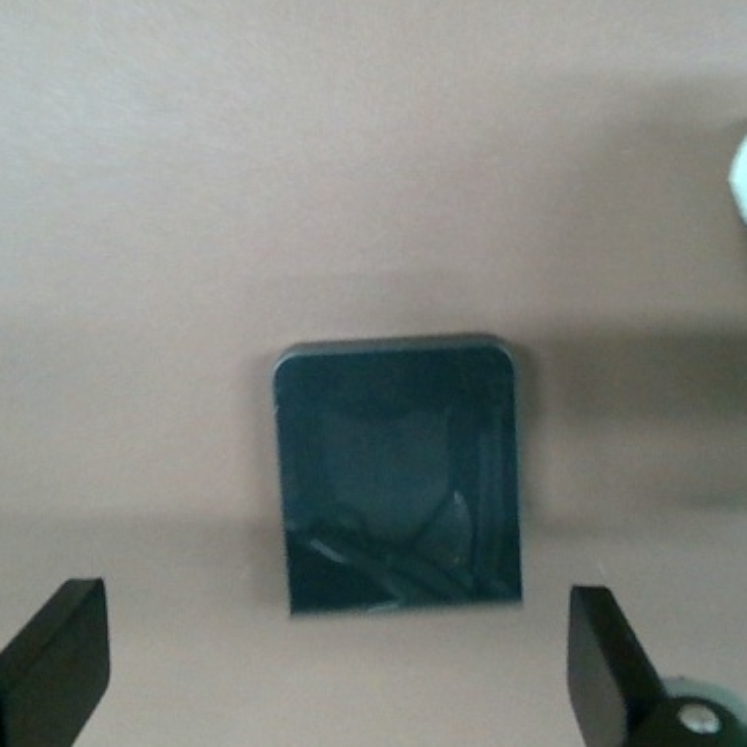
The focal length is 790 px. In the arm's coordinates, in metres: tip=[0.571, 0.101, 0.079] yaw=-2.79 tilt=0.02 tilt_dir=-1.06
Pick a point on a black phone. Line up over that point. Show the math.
Black phone: pixel (400, 471)
Where the gripper would land: (359, 487)
Offset right in the picture ≈ 0.012 m
Offset up in the picture ≈ 0.005 m
Picture right, in the arm's axes = (cos(yaw), sin(yaw)) = (cos(-2.79), sin(-2.79)) = (-0.939, -0.344)
Picture up, in the arm's axes = (-sin(yaw), cos(yaw)) = (0.344, -0.939)
Move = offset right × picture right + offset up × picture up = 0.012 × (-0.939, -0.344) + 0.005 × (0.344, -0.939) = (-0.010, -0.009) m
New position = tip + move = (0.571, 0.101) + (-0.010, -0.009) = (0.561, 0.092) m
Distance to move = √((-0.010)² + (-0.009)²) = 0.013 m
Lined up before moving (within 0.02 m)? 0.013 < 0.02, so yes
